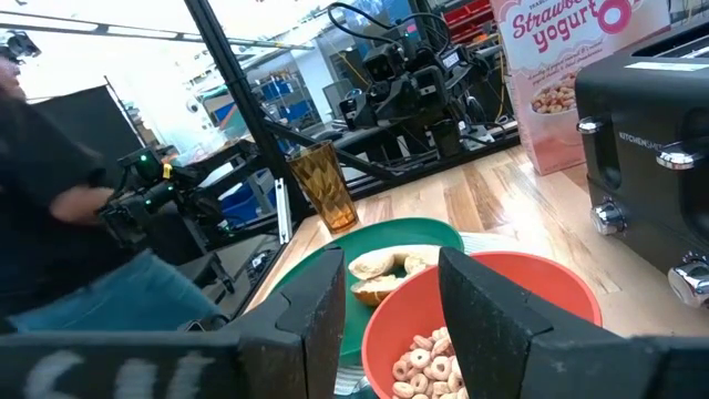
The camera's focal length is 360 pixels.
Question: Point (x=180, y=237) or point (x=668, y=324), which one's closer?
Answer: point (x=668, y=324)

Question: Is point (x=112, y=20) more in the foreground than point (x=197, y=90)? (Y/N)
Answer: Y.

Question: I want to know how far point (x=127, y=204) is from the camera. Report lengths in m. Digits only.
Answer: 0.744

